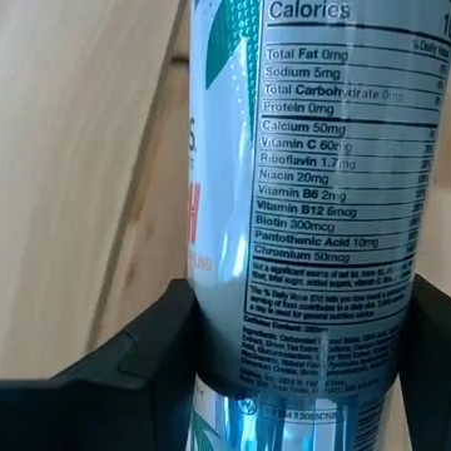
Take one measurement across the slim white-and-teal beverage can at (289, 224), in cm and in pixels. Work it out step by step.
True size ~ 4.9 cm
Edge pixels: (190, 224), (420, 226)
Apparent size = sqrt((420 - 190)**2 + (226 - 224)**2) = 230 px
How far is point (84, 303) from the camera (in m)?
0.17
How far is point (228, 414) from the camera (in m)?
0.09
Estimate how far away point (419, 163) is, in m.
0.08
